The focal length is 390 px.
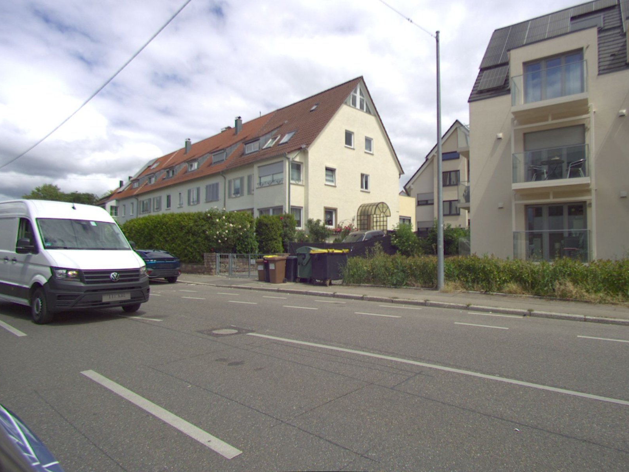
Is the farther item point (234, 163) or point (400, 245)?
point (234, 163)

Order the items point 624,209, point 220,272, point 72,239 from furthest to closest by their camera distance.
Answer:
point 220,272
point 624,209
point 72,239

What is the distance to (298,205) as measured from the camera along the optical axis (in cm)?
2589

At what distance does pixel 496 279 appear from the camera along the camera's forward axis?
1149 cm

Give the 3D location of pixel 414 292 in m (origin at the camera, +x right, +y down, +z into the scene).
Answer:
(3.11, 1.72, 12.07)

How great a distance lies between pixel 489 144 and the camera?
15748 mm

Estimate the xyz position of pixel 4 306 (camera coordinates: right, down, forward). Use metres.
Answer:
(-7.90, 1.75, 10.34)

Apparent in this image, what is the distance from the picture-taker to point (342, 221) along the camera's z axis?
28180mm

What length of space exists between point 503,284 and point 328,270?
585cm

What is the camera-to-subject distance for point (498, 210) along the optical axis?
1546cm

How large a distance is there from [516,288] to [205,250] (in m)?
15.0

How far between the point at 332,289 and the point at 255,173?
53.1 ft

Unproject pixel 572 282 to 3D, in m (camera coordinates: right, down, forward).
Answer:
(6.77, 1.17, 10.02)

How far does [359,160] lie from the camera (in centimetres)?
2971

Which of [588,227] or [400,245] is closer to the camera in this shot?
[588,227]

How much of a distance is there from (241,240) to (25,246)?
42.6 feet

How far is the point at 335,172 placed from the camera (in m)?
27.8

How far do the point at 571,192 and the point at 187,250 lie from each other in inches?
706

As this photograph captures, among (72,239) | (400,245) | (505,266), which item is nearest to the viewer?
(72,239)

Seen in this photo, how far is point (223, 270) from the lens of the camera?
66.8ft

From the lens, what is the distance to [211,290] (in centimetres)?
1502

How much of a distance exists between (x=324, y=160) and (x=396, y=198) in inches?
347

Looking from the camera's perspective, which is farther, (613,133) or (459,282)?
(613,133)
